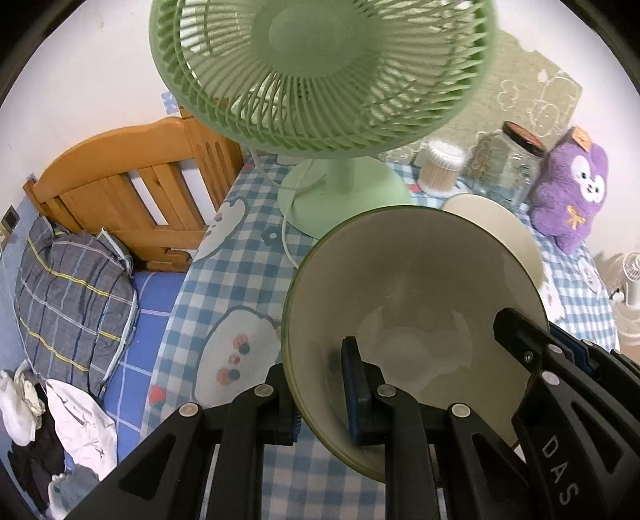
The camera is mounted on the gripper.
> the camera and point <475, 287> less than 25 centimeters apart?
Yes
> camera to point <455, 384> distance pls
Report lengths in cm. Digits only.
12.0
> How far does point <191, 355> sit from point <209, 117>, in cm? Digits only.
20.2
> Depth estimate for point <298, 299>, please. Report lengths in cm. Digits only.
9.5
